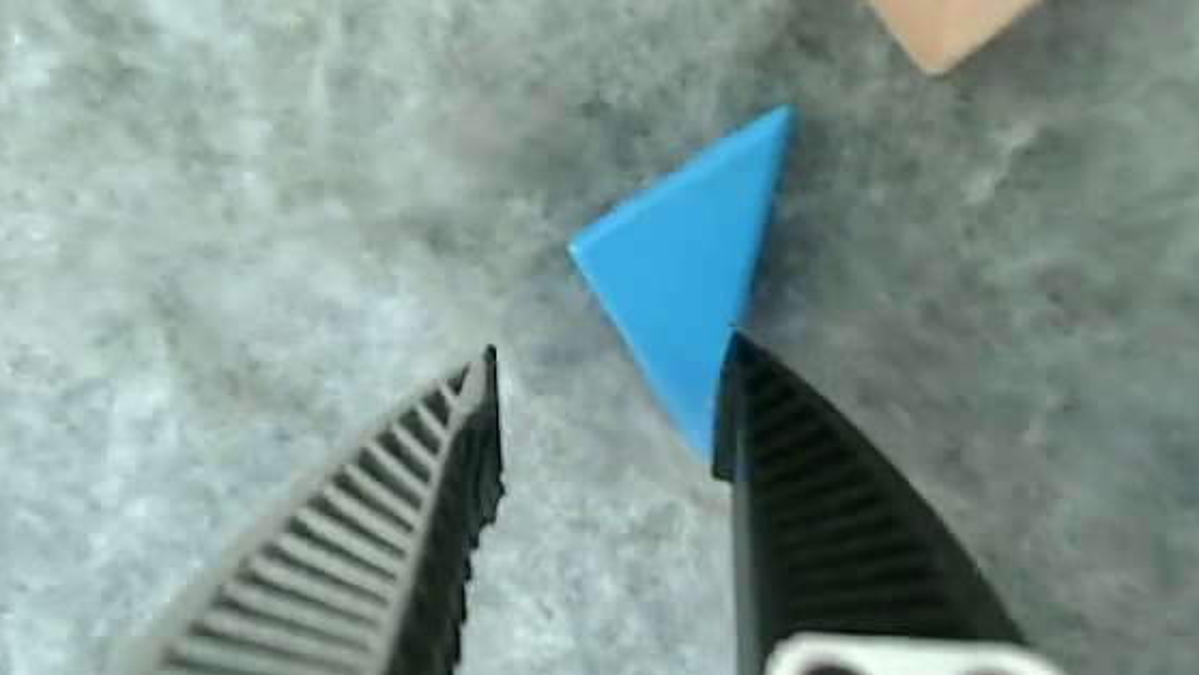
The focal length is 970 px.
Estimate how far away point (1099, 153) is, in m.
0.127
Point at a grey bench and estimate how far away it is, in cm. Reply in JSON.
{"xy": [170, 1], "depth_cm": 14.5}
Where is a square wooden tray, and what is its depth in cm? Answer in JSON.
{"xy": [944, 1], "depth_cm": 11.8}
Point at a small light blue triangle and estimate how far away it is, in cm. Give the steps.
Pixel: (682, 269)
Edges: (570, 243), (750, 285)
Size in pixels = sqrt((750 - 570)^2 + (285 - 243)^2) = 185 px
Actual size: about 2.5 cm
Distance = focal length * actual size / size in pixels = 970 * 2.5 / 185 = 13.1 cm
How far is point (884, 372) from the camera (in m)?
0.137
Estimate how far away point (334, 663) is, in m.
0.079
